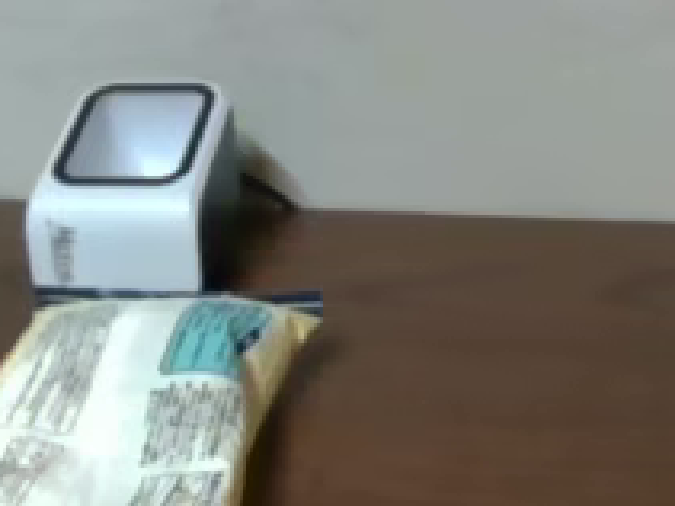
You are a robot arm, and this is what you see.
pixel column 635, row 62 depth (from camera)	56 centimeters
camera-to-pixel column 670, row 43 distance	55 centimeters
pixel column 283, row 449 distance to camera	42 centimeters
pixel column 577, row 331 vs pixel column 583, row 129 nearer camera	pixel column 577, row 331
point-to-point distance pixel column 196, row 91–pixel column 619, row 283	24 centimeters
camera depth of pixel column 619, row 283	53 centimeters
